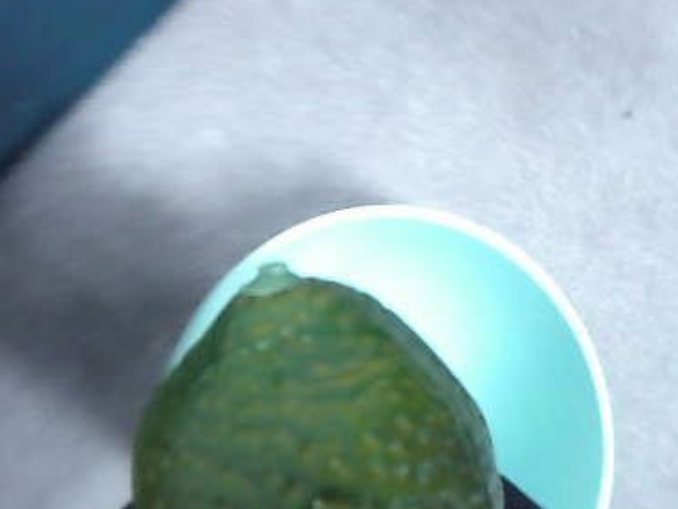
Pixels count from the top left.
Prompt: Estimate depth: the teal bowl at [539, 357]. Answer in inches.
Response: 9.6

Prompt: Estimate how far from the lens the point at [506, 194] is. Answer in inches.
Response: 11.8

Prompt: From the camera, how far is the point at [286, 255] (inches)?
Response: 9.2

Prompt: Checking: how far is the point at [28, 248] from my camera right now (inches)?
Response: 10.1

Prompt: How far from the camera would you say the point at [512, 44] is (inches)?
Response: 12.4

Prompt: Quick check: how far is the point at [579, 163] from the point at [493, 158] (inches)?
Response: 1.3

